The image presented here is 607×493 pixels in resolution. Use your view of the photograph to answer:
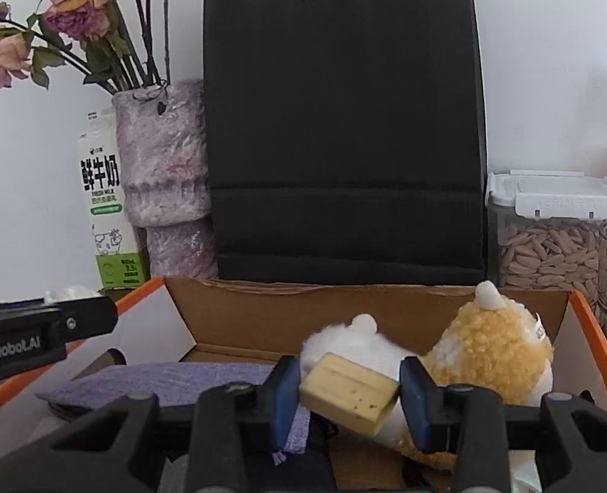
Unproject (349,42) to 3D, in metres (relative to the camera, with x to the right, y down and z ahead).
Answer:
(0.034, -0.165, 0.338)

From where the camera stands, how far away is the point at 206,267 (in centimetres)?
49.8

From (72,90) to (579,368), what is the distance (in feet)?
2.48

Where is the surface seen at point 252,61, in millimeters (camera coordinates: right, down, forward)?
(-49, -166, 382)

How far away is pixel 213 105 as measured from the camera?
16.05 inches

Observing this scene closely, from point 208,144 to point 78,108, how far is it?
37.3 centimetres

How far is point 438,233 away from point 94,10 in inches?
14.54

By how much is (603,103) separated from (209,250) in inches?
17.40

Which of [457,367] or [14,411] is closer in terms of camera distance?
[457,367]

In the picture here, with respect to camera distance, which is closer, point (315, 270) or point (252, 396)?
point (252, 396)

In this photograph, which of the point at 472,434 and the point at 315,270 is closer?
the point at 472,434

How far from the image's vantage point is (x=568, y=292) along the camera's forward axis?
263 millimetres

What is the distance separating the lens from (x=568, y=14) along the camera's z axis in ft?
1.11

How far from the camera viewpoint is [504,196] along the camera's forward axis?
316 mm

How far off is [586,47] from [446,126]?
7.56 inches

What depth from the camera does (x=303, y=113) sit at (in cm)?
37.5

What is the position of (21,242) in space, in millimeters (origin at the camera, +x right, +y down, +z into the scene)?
(-609, -14, 837)

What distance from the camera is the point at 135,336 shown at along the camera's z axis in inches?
13.05

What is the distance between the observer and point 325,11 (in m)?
0.34

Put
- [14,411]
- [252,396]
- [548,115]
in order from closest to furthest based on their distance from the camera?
[252,396] → [14,411] → [548,115]

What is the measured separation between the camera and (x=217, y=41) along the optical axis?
389 mm

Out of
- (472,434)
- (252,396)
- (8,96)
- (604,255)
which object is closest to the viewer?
(472,434)

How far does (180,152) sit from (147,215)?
75 millimetres
